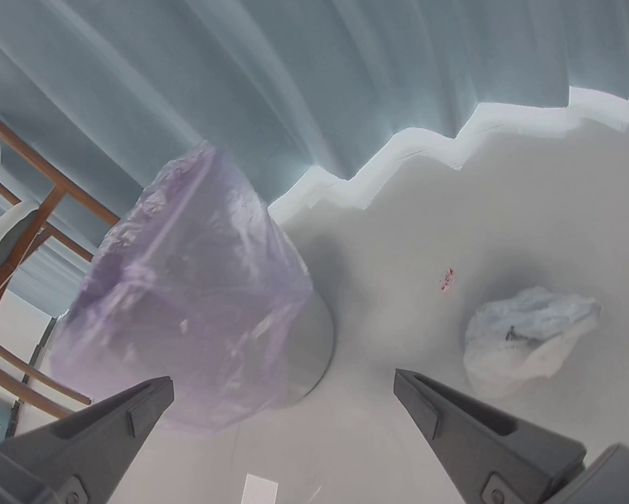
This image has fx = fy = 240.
> Estimate depth: the spot at <434, 165>. Tell me briefly.
Approximately 40.0 centimetres.
> What is the true 3D distance from the spot at <382, 450> to the spot at <260, 424>? Tell me briefly.
Roughly 15.5 centimetres in a straight line.
> camera to the spot at <147, 56> distance pls
Tell me briefly.
That's 28.5 centimetres.
> Find out if the spot at <260, 424> is farther than 20 centimetres from the camera
yes
> Depth of the spot at <213, 102> from the viewer? Tell me briefly.
Roughly 37.9 centimetres from the viewpoint.
> Which of the spot at <382, 450> and the spot at <447, 427> is the camera farther from? Tell me briefly.
The spot at <382, 450> is further away.
> The spot at <447, 427> from the spot at <434, 165>, distance? Tell me briefly.
The distance is about 43.4 centimetres.
> From where this photo was taken, how far away is the spot at <241, 140>? Tell me briefly.
Somewhere near 43.1 centimetres.
